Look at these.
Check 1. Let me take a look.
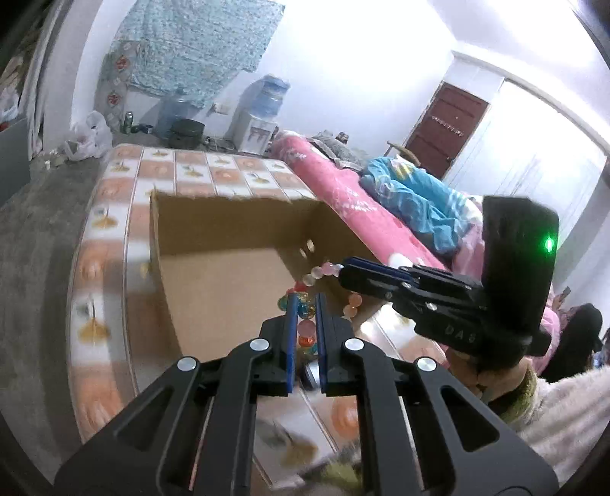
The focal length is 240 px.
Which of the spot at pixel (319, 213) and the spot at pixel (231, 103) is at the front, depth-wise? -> the spot at pixel (319, 213)
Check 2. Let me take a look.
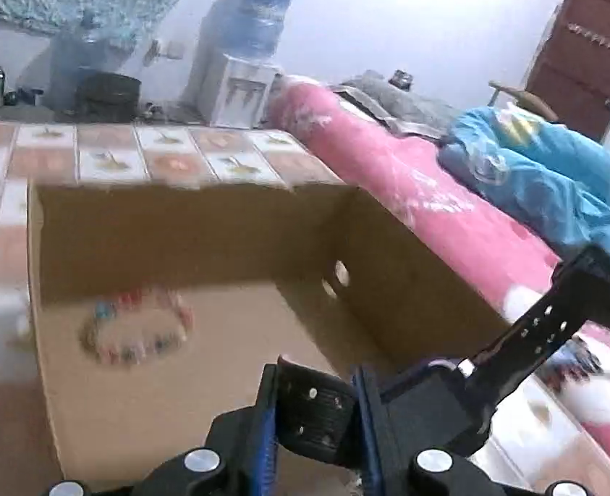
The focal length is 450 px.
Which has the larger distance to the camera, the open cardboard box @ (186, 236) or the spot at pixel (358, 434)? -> the open cardboard box @ (186, 236)
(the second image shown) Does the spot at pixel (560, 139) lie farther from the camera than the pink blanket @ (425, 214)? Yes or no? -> yes
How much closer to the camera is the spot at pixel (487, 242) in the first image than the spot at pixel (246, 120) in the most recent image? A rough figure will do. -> 1.96 m
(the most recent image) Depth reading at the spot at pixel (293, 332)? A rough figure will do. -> 0.39 m
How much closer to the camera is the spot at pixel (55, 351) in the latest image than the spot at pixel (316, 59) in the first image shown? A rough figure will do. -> 1.46 m
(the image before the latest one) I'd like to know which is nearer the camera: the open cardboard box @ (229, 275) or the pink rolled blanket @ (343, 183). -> the open cardboard box
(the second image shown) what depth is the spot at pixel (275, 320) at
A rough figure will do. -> 0.40 m
